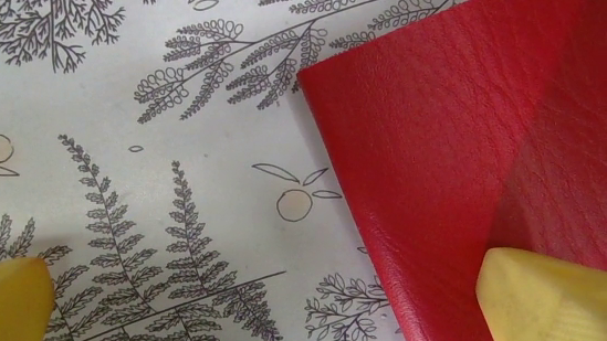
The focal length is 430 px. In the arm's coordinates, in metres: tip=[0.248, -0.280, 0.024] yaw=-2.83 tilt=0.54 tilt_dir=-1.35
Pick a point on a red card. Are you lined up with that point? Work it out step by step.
Red card: pixel (463, 121)
Spot straight below the gripper: (262, 263)
Offset right in the image: about 0.043 m
Offset up in the image: about 0.032 m
Image right, in the arm's axes = (cos(yaw), sin(yaw)) = (cos(-2.83), sin(-2.83)) = (-0.952, -0.307)
Image up, in the arm's axes = (-sin(yaw), cos(yaw)) = (0.307, -0.952)
Move = offset right * image right + offset up * image up = 0.043 * (-0.952, -0.307) + 0.032 * (0.307, -0.952) = (-0.031, -0.044) m
New position = tip + move = (0.248, -0.280) + (-0.031, -0.044) = (0.217, -0.324) m
Length of the move = sqrt((-0.031)^2 + (-0.044)^2) = 0.054 m
Lined up (within 0.02 m)? 0.054 >= 0.02, so no
